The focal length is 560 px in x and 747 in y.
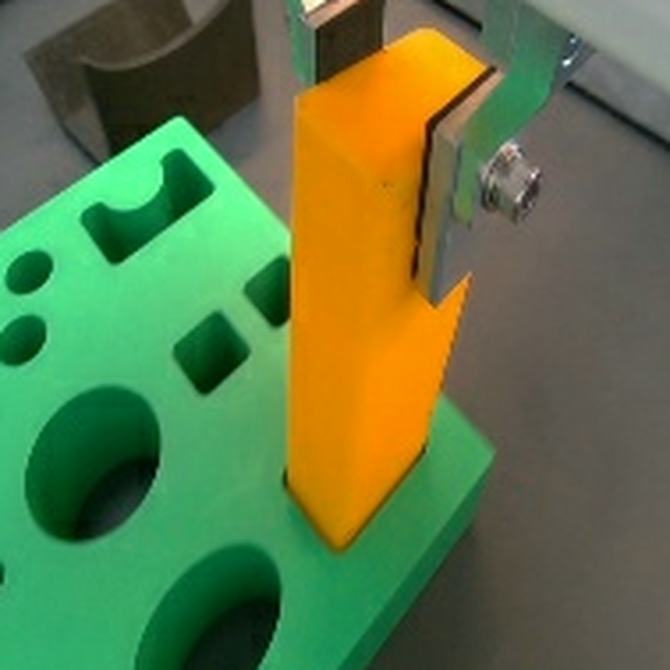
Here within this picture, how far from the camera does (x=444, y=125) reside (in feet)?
0.358

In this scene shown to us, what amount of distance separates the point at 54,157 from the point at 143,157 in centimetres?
13.4

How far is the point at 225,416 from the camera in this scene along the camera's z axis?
8.82 inches

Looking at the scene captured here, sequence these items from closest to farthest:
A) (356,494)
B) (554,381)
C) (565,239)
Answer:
(356,494)
(554,381)
(565,239)

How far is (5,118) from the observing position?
0.409 m

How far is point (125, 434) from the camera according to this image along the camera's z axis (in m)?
0.253

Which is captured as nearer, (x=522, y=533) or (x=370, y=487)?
(x=370, y=487)

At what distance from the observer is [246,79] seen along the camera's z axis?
402 millimetres

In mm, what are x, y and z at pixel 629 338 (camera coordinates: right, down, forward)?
(168, 2, 310)

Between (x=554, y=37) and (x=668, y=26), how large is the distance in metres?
0.031

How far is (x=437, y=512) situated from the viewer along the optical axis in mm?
210

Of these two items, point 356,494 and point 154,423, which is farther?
point 154,423

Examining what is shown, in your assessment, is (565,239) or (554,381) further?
(565,239)

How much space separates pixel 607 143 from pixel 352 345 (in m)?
0.326

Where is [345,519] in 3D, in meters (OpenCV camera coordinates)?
(0.004, 0.048, 0.192)

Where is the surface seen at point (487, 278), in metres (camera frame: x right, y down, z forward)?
(0.092, -0.026, 0.332)

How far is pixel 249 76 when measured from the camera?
15.89 inches

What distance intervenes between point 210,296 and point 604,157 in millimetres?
288

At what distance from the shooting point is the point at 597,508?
26.5 centimetres

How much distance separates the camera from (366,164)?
0.115 metres

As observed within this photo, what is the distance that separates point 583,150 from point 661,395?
153 mm

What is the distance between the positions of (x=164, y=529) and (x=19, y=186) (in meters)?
0.262

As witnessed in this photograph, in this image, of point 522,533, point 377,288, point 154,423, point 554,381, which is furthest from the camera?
point 554,381
